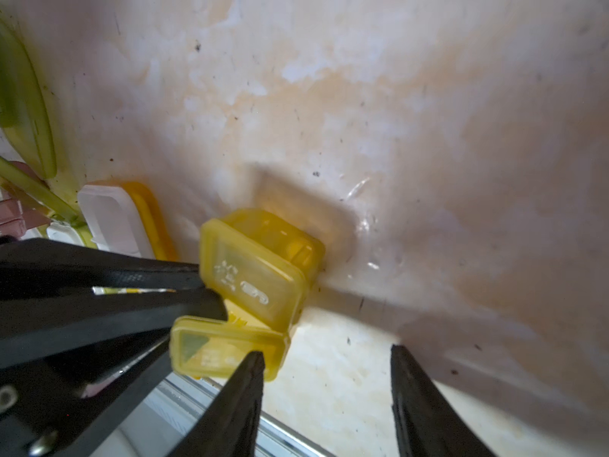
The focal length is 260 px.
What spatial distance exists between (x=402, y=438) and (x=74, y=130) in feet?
0.816

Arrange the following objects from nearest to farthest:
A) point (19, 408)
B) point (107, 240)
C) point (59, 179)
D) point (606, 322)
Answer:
point (606, 322)
point (19, 408)
point (107, 240)
point (59, 179)

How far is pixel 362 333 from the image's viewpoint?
106 millimetres

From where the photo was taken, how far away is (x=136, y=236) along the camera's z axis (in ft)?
0.504

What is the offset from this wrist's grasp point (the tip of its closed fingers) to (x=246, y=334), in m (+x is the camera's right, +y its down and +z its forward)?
(-0.029, -0.013, 0.001)

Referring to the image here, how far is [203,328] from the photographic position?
0.097 m

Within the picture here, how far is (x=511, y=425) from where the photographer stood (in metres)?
0.083

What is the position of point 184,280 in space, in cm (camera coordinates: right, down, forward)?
(-5.5, 2.2, 12.4)

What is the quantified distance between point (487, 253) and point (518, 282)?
1.1 centimetres

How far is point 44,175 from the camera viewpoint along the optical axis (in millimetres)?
217

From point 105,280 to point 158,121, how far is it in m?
0.072

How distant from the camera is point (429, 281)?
8.1 cm

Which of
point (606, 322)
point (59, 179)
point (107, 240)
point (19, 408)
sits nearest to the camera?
point (606, 322)

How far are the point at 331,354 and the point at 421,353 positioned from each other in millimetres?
43

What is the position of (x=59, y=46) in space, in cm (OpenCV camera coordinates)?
(-13.9, -9.7, 15.5)

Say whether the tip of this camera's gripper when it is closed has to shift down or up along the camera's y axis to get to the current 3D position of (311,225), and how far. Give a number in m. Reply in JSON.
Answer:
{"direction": "up", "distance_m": 0.050}

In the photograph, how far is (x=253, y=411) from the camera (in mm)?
89

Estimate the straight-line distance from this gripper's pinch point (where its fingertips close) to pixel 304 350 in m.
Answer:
0.038

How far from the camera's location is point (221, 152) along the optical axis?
0.372ft

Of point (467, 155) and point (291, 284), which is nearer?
point (467, 155)

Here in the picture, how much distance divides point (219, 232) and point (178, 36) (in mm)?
75

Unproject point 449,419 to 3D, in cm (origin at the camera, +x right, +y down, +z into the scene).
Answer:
(3.7, 4.5, 6.3)

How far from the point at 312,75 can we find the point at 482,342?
9.6cm

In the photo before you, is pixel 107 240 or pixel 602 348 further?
pixel 107 240

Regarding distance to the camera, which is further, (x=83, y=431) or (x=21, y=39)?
(x=21, y=39)

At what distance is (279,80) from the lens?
0.281 feet

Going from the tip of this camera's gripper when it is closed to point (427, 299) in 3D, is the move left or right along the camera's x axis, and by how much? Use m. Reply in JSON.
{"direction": "right", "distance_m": 0.034}
